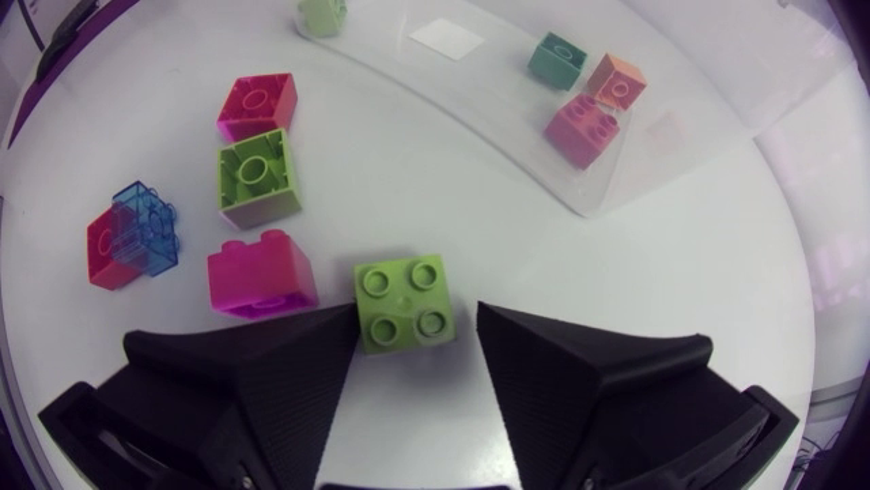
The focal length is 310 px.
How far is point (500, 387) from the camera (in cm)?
9.0
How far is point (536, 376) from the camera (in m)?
0.069
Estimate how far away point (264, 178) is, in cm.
10.9
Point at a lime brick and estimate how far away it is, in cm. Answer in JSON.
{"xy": [404, 302], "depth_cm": 10.1}
